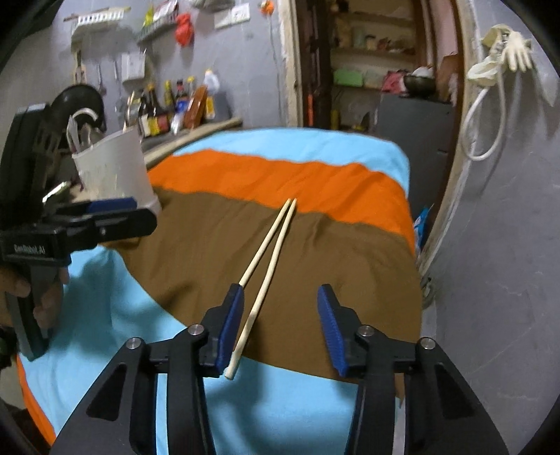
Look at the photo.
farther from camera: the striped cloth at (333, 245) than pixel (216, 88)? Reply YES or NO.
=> NO.
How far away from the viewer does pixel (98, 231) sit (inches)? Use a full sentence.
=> The distance between the lens and pixel (98, 231) is 3.7 inches.
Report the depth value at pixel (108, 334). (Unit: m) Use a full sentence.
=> Pixel (108, 334) lies at roughly 0.116 meters from the camera.
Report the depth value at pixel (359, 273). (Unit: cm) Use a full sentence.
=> Pixel (359, 273) has a depth from the camera of 16.9 centimeters.
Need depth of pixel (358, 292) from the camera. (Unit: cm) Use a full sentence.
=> From where the picture was taken, pixel (358, 292) is about 15.5 centimeters away.
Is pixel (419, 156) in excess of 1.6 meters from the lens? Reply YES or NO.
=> NO.
